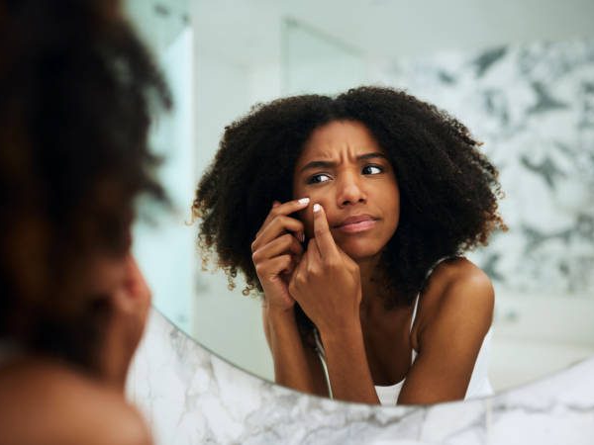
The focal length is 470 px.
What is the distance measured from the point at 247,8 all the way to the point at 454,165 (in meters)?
0.27

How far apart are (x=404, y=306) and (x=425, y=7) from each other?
0.29 meters

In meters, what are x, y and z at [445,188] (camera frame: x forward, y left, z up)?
(0.44, -0.14, 0.03)

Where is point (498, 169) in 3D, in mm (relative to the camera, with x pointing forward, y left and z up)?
(412, -178, 47)

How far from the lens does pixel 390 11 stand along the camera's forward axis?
443 mm

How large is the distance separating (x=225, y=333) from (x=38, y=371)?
285 mm

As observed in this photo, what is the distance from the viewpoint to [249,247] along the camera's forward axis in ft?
1.67

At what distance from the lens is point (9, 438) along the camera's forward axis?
0.75 feet

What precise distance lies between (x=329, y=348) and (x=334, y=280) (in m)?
0.08

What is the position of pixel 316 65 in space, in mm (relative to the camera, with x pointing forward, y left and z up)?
(456, -19, 153)

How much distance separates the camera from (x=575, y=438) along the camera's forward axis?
1.41 ft

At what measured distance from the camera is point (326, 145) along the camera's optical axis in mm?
450

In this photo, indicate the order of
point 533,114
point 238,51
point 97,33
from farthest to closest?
point 238,51, point 533,114, point 97,33

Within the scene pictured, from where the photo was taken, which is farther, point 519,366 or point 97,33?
point 519,366

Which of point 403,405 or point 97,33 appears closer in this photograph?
point 97,33

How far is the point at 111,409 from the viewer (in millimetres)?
241

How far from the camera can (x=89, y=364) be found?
11.4 inches

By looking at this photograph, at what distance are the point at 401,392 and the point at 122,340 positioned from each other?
287 mm

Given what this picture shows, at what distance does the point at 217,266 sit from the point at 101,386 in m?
0.27

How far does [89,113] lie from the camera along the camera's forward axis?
256 mm

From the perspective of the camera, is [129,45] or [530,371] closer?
[129,45]

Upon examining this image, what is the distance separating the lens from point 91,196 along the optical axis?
0.25 metres

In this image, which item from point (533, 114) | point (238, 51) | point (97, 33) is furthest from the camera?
point (238, 51)
